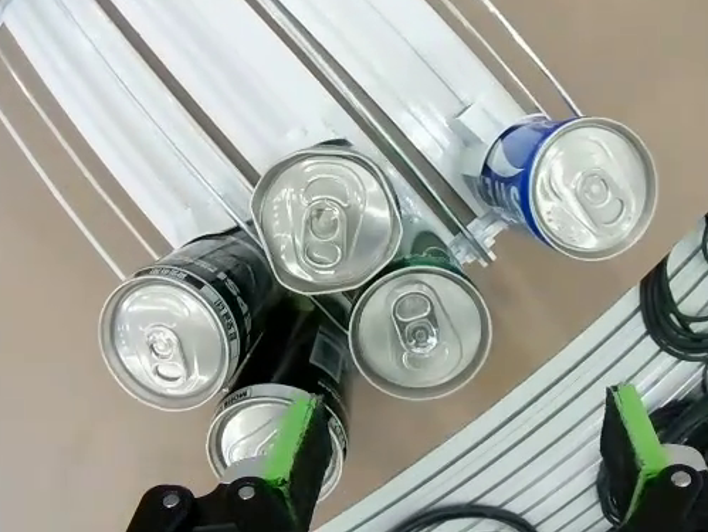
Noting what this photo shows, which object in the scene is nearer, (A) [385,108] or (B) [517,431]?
(A) [385,108]

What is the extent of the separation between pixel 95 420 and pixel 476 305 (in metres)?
0.326

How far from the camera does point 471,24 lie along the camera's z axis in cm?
28.4

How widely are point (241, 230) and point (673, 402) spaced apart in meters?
0.503

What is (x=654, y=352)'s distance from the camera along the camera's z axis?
478mm

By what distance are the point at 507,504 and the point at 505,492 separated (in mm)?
18

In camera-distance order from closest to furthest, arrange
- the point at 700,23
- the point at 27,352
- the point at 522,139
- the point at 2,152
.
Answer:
the point at 522,139
the point at 700,23
the point at 2,152
the point at 27,352

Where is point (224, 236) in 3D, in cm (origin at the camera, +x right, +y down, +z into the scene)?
(-6.4, -1.4, 25.0)

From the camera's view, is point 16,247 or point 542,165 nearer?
point 542,165

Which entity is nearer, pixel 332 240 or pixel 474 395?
pixel 332 240

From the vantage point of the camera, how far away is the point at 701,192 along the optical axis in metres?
0.299

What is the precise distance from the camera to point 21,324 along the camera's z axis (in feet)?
1.132

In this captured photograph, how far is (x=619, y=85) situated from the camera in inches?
11.29

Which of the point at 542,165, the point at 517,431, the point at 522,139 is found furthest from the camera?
the point at 517,431

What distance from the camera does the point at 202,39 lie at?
288 millimetres

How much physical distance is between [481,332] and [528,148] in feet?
0.228

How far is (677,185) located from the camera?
0.299m

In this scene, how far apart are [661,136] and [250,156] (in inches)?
10.59

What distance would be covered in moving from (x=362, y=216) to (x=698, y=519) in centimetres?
13.3

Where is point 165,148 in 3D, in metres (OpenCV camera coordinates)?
(-0.120, -0.073, 0.304)

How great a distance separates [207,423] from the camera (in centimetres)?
35.3

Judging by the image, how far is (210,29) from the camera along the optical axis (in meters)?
0.286

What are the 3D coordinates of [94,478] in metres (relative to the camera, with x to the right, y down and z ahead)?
(-0.223, 0.182, 0.374)
